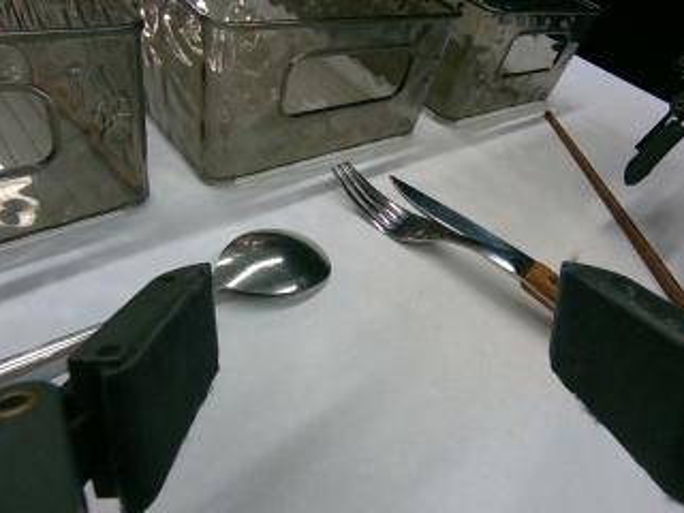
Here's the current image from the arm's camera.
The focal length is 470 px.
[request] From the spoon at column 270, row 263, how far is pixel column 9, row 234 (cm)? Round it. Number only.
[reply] 9
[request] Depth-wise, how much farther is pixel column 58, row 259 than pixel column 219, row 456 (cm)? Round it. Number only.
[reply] 4
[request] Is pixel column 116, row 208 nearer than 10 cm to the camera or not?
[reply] No
